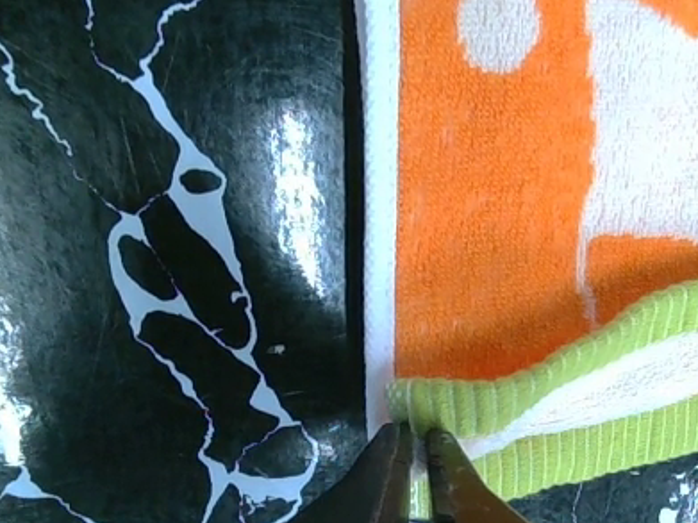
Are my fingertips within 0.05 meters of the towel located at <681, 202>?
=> Nope
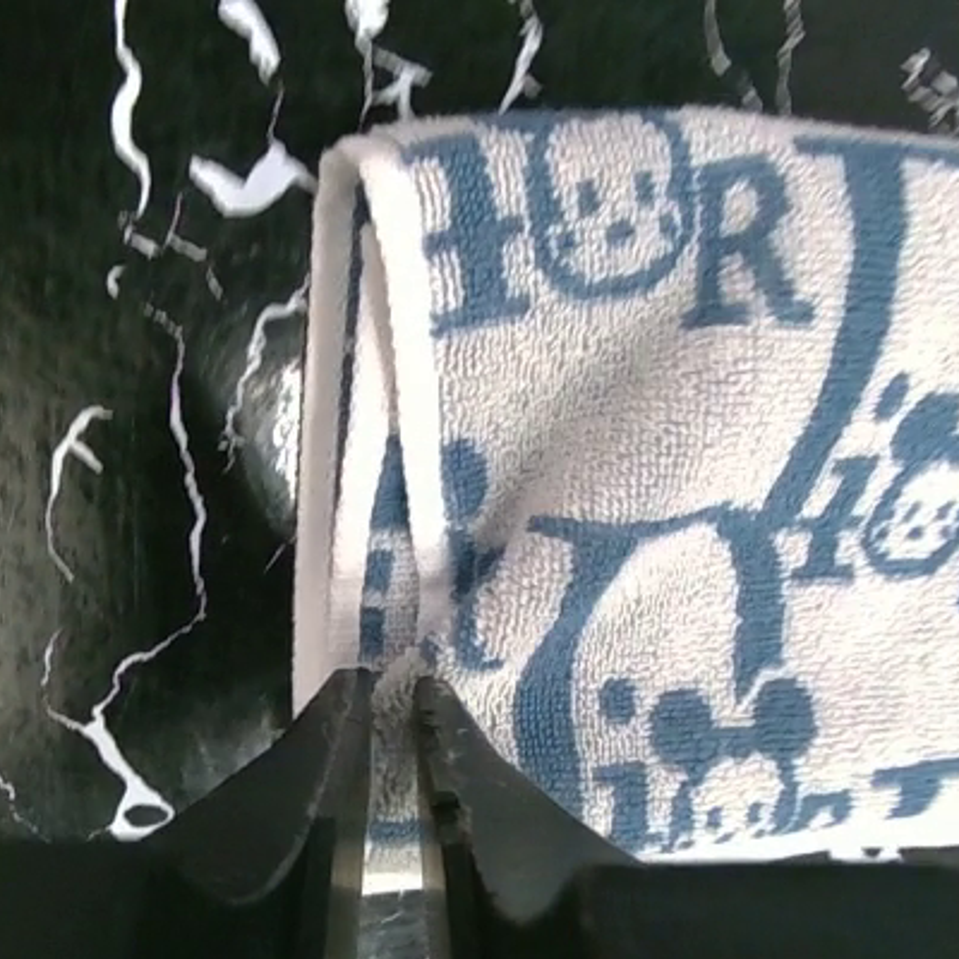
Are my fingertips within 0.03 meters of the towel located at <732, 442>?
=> Nope
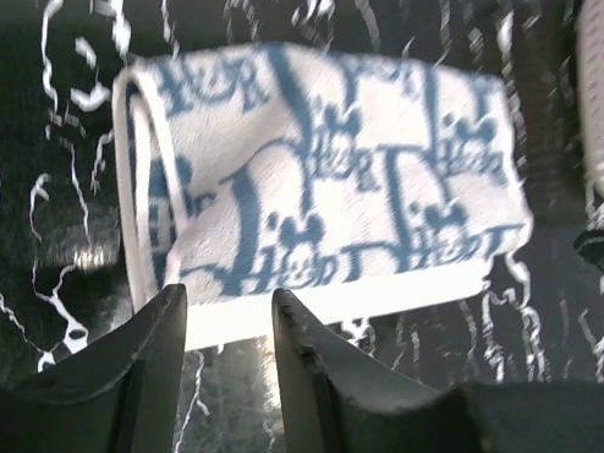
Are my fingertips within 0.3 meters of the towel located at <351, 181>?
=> Yep
